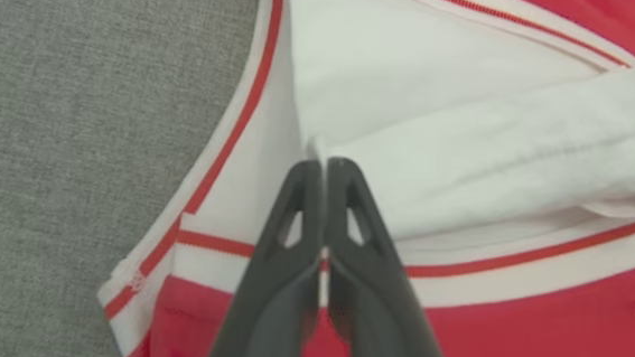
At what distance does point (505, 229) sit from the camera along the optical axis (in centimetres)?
16.8

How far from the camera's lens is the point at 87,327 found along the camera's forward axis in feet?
0.490

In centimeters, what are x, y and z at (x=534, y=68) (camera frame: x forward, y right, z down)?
(17.3, 7.0, -3.5)

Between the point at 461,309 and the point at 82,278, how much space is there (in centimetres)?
10.9

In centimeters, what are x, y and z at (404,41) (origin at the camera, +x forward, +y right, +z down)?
(16.4, 2.7, -4.2)

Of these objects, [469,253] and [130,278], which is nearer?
[130,278]

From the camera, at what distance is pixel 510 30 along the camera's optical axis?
0.573 ft

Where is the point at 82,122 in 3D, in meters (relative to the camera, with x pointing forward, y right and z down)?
(0.156, -0.068, -0.016)

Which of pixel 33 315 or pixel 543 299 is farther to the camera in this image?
pixel 543 299

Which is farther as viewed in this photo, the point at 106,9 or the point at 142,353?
the point at 106,9

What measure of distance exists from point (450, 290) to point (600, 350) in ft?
0.180

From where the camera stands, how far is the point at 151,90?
16.2 centimetres

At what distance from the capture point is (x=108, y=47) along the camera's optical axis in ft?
0.530

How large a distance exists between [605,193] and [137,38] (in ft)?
0.470

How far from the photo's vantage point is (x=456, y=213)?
0.138 metres

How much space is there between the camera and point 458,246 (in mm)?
165

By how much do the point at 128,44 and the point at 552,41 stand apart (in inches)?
5.37

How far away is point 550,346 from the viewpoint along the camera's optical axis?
172mm

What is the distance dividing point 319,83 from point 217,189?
42 mm

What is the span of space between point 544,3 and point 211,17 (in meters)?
0.112

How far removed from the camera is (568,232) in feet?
0.570
